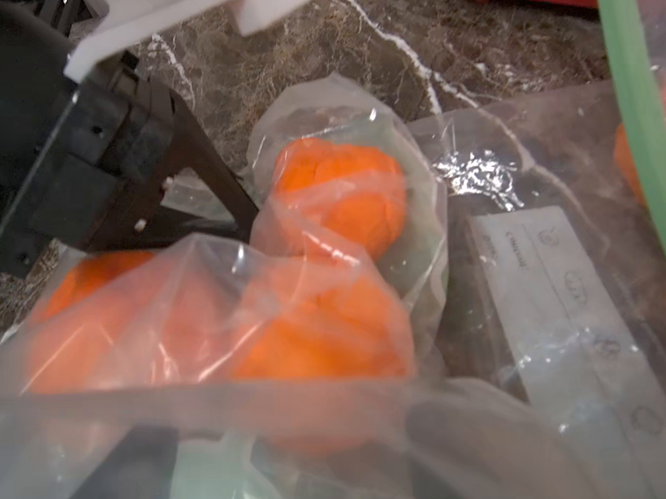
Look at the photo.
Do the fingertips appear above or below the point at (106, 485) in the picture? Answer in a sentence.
In the picture, the fingertips are above the point at (106, 485).

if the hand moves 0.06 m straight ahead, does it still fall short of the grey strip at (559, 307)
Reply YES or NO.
YES.

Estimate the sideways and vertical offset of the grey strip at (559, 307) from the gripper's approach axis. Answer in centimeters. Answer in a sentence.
The alignment correction needed for the grey strip at (559, 307) in the tool frame is 12.5 cm right and 2.5 cm down.

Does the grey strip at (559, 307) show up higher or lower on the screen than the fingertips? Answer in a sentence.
In the photo, the grey strip at (559, 307) appears higher than the fingertips.

